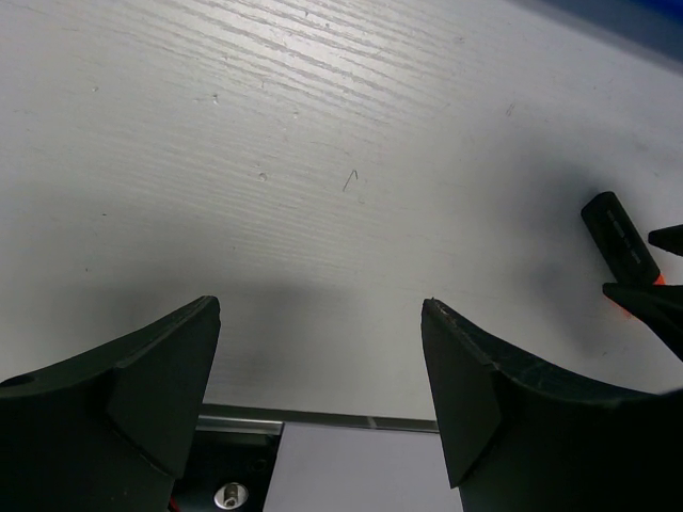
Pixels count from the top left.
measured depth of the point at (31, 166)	7in
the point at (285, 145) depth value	8in
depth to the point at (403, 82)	8in
